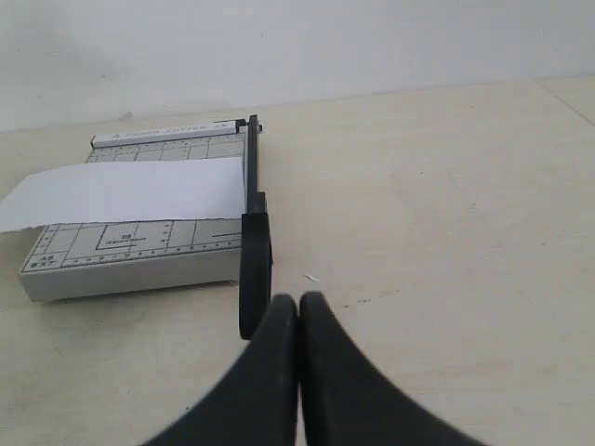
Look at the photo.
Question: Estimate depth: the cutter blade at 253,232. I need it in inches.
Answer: 12.9in

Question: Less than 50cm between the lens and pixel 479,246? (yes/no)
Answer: Yes

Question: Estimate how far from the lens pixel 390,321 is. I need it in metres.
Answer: 0.340m

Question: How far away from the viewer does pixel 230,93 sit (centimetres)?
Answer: 68.0cm

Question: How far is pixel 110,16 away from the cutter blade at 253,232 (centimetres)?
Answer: 43.8cm

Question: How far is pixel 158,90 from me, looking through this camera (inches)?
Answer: 26.5in

